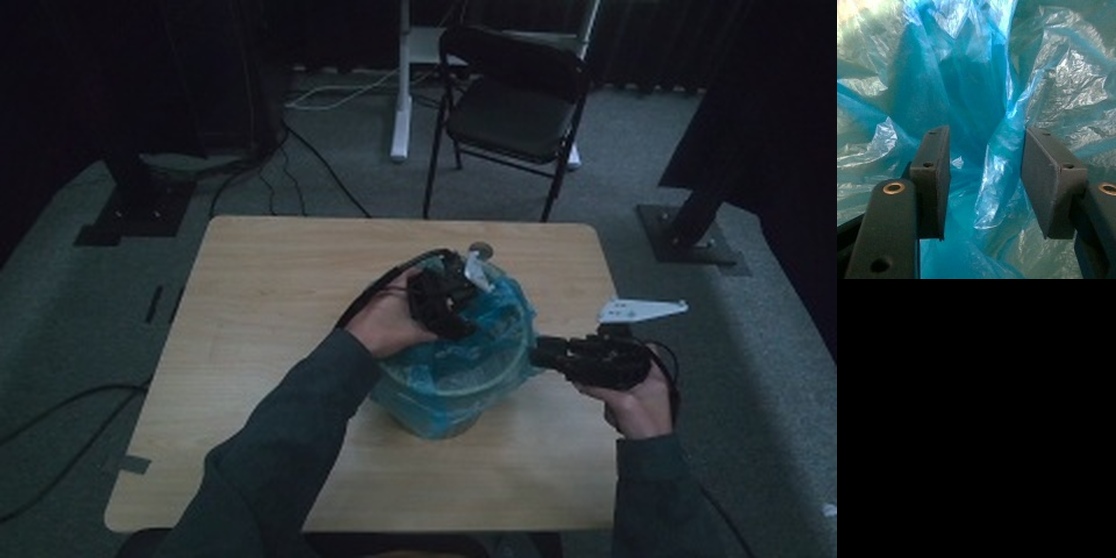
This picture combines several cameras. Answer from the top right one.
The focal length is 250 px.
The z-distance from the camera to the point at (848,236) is 64 millimeters.
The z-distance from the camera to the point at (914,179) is 73 millimeters.
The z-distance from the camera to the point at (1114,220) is 58 millimeters.
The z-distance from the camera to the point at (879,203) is 62 millimeters.
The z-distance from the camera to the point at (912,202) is 64 millimeters.
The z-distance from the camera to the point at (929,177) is 73 millimeters.
